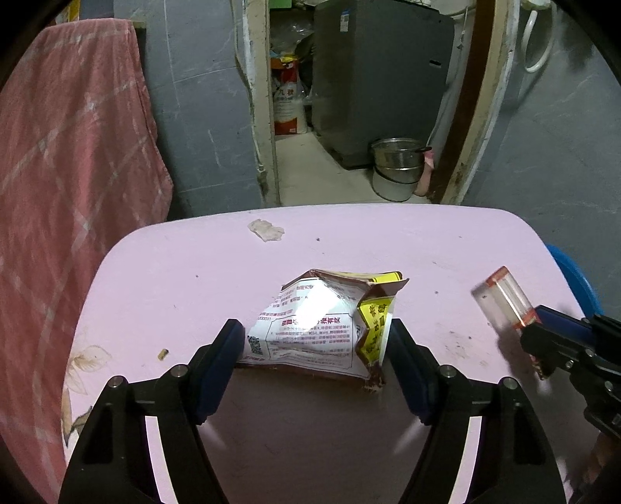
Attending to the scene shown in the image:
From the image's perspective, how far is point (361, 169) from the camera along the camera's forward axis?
107.4cm

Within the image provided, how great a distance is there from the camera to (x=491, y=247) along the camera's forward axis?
6.34 inches

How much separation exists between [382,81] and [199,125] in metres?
0.732

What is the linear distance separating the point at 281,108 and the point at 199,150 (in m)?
0.955

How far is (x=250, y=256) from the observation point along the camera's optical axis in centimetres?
14.9

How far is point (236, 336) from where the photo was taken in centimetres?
10.5

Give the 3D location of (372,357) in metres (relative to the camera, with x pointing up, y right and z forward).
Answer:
(-0.040, 0.025, 0.091)

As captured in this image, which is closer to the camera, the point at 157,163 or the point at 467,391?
the point at 467,391

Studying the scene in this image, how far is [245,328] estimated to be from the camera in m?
0.118

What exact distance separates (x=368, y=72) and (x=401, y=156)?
369 mm

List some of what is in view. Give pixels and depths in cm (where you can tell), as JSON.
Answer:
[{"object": "small paper scrap", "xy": [266, 229], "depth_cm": 16.3}, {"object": "pink table", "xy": [193, 279], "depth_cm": 13.7}, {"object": "pink cloth", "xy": [70, 174]}]

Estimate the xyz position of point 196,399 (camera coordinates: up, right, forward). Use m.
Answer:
(-0.046, -0.039, 0.063)

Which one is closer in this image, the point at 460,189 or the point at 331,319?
the point at 331,319

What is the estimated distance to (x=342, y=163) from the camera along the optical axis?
1.057 metres

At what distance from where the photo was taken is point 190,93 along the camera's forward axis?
1.179 ft

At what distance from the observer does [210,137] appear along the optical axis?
1.501ft

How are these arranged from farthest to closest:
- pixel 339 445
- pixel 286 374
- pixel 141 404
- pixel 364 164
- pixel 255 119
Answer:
pixel 364 164 > pixel 255 119 > pixel 286 374 > pixel 339 445 > pixel 141 404

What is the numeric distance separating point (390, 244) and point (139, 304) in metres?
0.175
